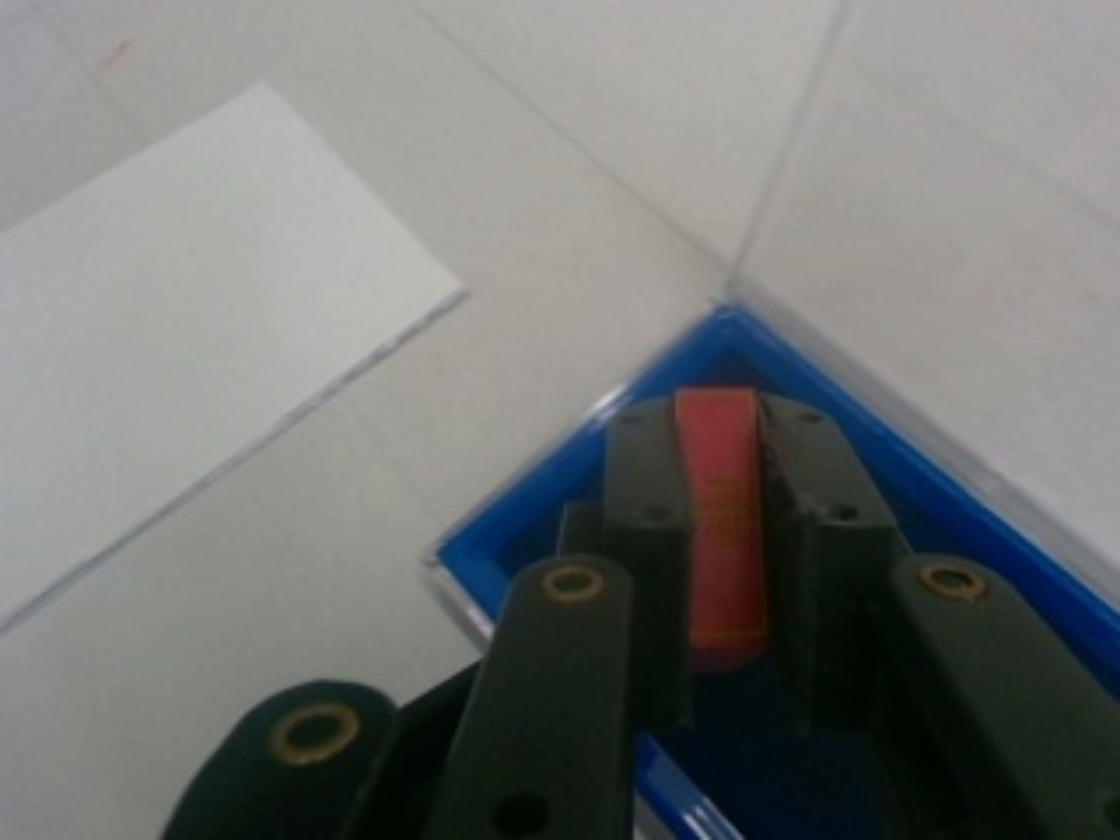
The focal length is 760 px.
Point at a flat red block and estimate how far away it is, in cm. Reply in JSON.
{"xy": [722, 526], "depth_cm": 9.5}
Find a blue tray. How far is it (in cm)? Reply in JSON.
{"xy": [957, 509], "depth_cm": 14.3}
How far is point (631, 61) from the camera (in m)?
0.226
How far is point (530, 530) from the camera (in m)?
0.148
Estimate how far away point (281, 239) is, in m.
0.202
